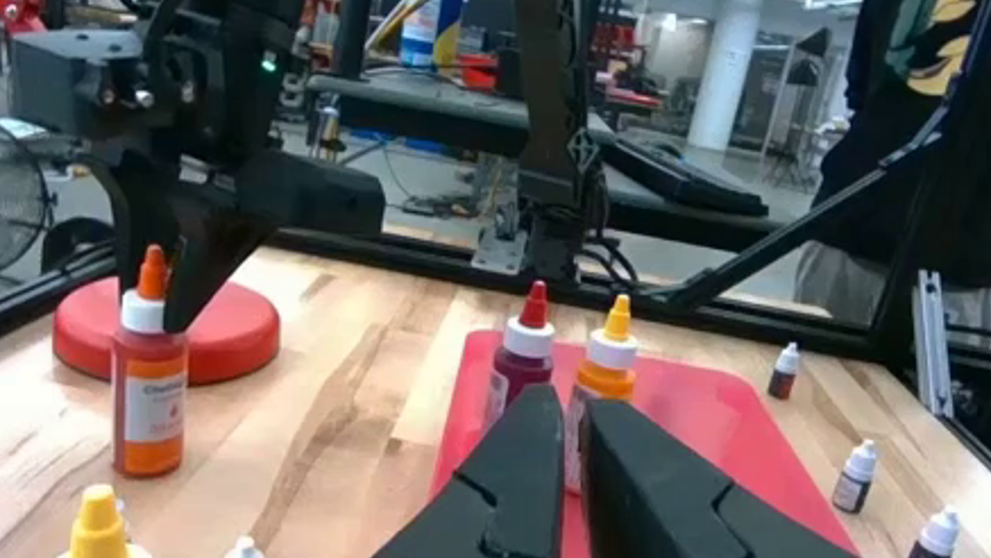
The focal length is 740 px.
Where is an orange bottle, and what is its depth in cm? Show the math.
Pixel: (150, 352)
Edges: (149, 248), (149, 475)
Apparent size = 475 - 248 = 227 px
Physical size ≈ 11.8 cm
Depth = focal length * physical size / apparent size = 740 * 11.8 / 227 = 38.5 cm
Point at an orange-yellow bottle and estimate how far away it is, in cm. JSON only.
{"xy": [604, 375], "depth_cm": 42.4}
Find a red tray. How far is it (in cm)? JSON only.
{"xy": [699, 400], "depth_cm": 51.1}
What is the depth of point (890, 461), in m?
0.555
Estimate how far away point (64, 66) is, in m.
0.285
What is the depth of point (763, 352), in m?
0.738
